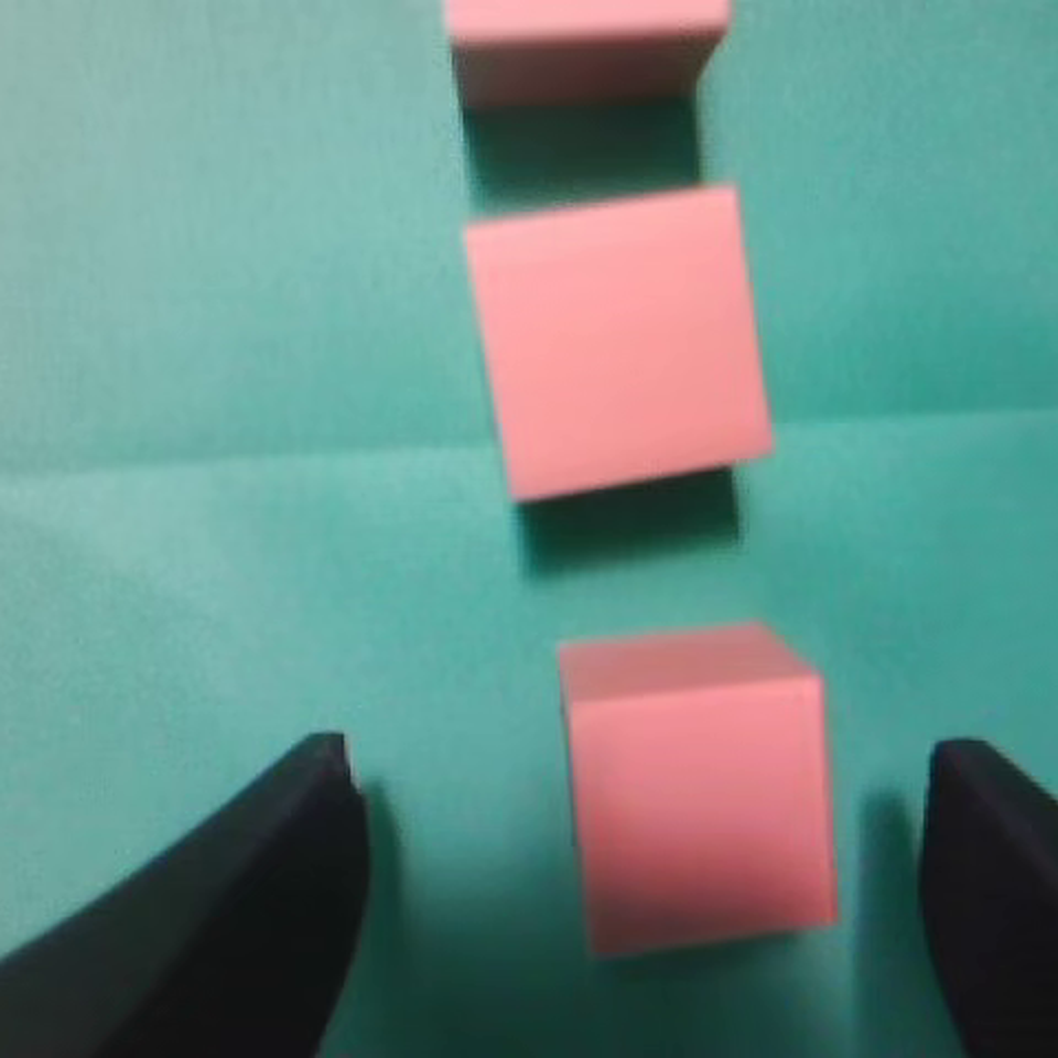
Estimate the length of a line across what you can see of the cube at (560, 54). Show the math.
True size ≈ 2.9 cm
Edges: (452, 54), (710, 54)
Size in pixels = 710 − 452 = 258 px
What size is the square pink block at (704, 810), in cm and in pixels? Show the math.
True size ≈ 3.8 cm
Edges: (685, 633), (718, 940)
Size in pixels = √((718 − 685)² + (940 − 633)²) = 309 px
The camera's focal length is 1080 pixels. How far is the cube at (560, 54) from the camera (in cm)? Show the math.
Distance = focal length × true size / size in pixels = 1080 × 2.9 / 258 = 12.1 cm
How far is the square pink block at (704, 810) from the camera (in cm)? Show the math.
Distance = focal length × true size / size in pixels = 1080 × 3.8 / 309 = 13.3 cm
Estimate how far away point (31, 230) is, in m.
0.137
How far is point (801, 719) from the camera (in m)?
0.124
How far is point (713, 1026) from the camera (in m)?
0.160
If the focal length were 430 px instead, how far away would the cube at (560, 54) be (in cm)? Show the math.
Distance = focal length × true size / size in pixels = 430 × 2.9 / 258 = 4.8 cm
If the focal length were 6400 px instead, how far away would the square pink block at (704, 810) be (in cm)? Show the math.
Distance = focal length × true size / size in pixels = 6400 × 3.8 / 309 = 78.7 cm
